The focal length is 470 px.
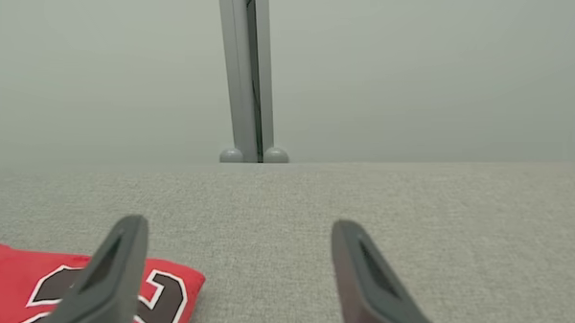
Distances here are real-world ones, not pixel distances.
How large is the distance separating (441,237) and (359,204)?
0.066 m

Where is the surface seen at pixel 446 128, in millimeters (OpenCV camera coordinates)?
(225, -46, 698)

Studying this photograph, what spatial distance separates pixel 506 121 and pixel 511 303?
47.8 centimetres

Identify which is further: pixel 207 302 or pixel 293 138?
pixel 293 138

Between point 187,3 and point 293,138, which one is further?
point 293,138

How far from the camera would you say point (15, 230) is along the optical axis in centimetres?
33.4

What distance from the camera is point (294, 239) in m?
0.317

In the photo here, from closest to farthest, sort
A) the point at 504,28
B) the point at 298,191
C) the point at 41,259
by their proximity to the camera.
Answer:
the point at 41,259 < the point at 298,191 < the point at 504,28

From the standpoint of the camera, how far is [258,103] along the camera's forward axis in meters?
0.717

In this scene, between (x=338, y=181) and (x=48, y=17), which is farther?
(x=48, y=17)

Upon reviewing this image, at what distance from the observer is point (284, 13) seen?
0.643m

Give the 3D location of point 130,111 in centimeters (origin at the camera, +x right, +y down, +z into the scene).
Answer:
(-24.5, -7.8, 71.9)

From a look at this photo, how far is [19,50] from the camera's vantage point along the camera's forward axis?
2.252 ft

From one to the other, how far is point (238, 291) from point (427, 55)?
49.0cm

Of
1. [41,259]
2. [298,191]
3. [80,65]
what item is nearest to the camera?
[41,259]

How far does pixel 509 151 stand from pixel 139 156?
56.4 cm

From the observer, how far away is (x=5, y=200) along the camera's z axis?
0.382 meters

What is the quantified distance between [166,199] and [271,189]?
0.087 metres

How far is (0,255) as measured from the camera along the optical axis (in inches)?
9.85

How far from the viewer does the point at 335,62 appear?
0.667 metres

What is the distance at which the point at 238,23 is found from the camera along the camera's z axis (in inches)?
25.78

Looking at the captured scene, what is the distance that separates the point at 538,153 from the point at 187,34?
0.526 m

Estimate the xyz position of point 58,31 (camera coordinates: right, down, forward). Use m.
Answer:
(-0.332, -0.190, 0.669)
